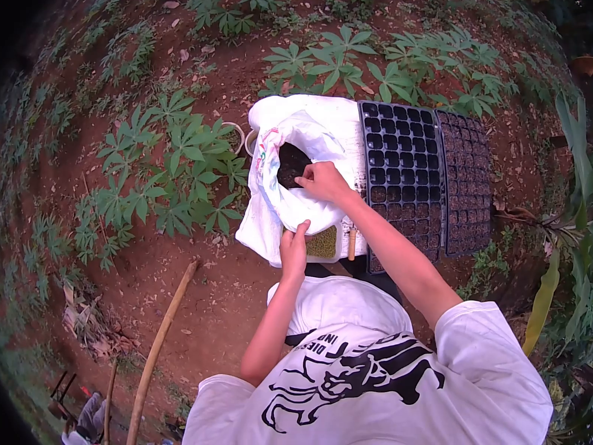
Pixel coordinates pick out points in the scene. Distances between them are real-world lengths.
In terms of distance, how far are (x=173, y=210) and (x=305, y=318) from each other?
69.6 centimetres

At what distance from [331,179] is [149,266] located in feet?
5.010

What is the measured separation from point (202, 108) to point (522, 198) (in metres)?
2.944

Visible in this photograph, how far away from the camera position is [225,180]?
1.256m

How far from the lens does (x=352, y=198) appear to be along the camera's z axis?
43.5 cm

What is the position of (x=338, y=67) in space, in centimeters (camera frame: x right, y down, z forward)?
(13.5, -54.7, 66.3)

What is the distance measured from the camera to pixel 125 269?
4.378ft

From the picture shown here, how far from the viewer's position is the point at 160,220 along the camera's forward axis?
2.745ft

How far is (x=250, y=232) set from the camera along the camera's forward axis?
75.5 cm

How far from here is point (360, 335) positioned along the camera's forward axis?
0.363 meters

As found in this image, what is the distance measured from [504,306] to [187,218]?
8.277 feet

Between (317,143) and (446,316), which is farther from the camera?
(317,143)

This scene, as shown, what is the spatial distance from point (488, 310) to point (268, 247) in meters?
0.555

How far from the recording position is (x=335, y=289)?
1.610 feet

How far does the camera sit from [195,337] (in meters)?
1.478

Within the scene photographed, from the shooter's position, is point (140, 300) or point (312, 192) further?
point (140, 300)

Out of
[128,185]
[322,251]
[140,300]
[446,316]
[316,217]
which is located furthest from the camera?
[140,300]

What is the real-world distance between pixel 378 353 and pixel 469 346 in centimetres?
14.0

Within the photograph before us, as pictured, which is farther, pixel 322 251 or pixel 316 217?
pixel 322 251

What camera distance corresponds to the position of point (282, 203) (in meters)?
0.471

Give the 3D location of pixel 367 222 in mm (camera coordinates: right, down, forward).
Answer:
(128, -1, 403)

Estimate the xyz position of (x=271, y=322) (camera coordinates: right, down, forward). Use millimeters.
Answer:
(-50, 187, 403)

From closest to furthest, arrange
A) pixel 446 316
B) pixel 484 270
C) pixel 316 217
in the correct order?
pixel 446 316 < pixel 316 217 < pixel 484 270
